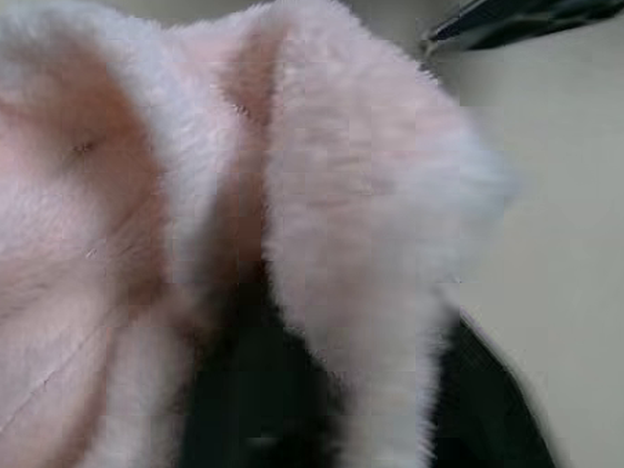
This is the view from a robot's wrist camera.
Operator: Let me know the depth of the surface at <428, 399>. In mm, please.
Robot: 59 millimetres.
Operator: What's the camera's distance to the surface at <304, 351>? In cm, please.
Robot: 6 centimetres.
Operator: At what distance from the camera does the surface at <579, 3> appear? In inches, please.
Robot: 4 inches.
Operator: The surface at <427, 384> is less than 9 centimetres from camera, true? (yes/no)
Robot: Yes.
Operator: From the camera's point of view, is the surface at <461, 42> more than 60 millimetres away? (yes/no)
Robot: Yes.
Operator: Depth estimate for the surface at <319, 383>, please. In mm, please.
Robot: 60 millimetres.
